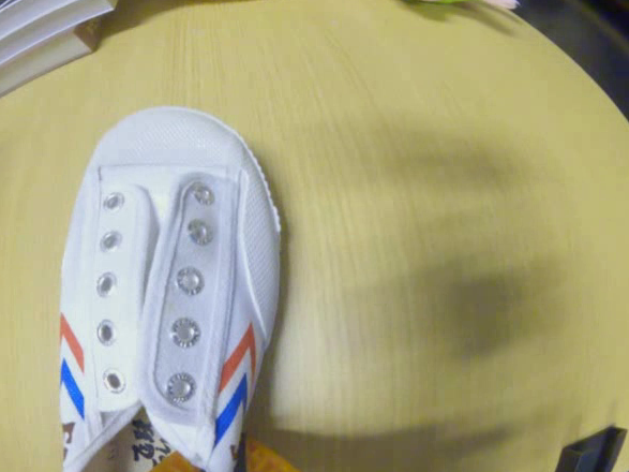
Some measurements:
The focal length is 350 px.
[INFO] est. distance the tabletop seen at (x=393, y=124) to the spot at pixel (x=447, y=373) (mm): 158
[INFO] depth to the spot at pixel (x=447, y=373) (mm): 153
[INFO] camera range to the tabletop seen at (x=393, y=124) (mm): 201
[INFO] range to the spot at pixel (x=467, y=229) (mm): 177
